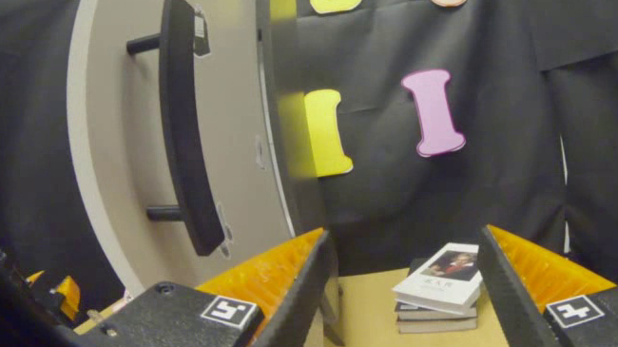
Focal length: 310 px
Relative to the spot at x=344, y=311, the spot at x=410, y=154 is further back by 123 millimeters.
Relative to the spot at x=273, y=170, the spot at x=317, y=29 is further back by 408 millimeters.
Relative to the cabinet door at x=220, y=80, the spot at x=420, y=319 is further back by 279 millimeters.
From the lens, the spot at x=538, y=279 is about 84 millimeters away.
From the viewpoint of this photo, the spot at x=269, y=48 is 448 millimeters away.
